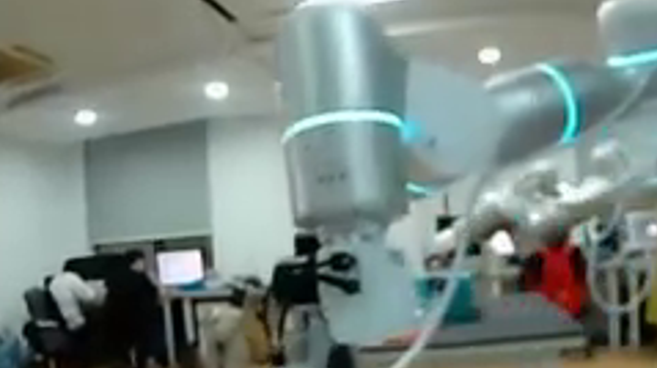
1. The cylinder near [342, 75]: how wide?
About 9.3 cm.
